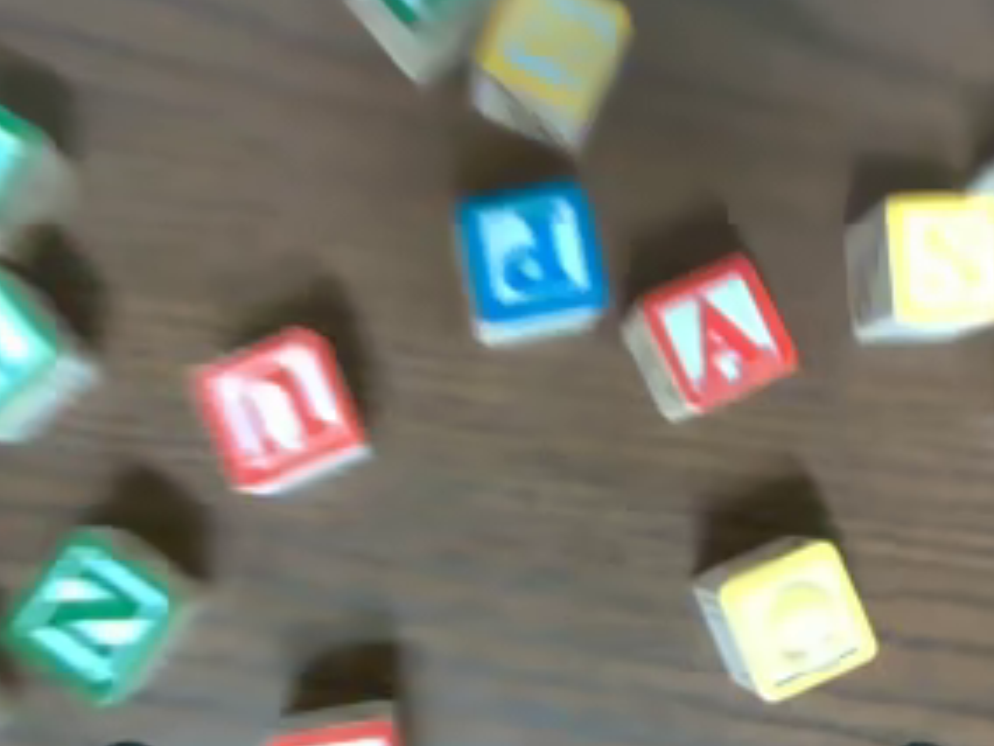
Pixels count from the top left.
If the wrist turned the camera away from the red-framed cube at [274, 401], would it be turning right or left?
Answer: right
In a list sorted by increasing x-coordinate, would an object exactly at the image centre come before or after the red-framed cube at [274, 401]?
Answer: after
